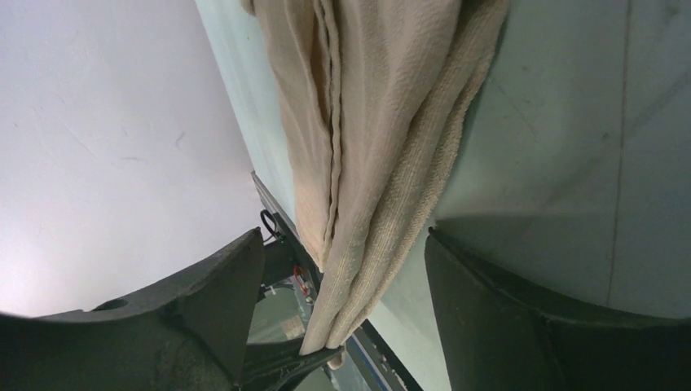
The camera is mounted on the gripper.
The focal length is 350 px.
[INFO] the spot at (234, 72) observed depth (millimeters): 489
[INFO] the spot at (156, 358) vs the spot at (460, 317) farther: spot at (460, 317)
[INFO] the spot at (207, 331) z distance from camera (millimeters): 88
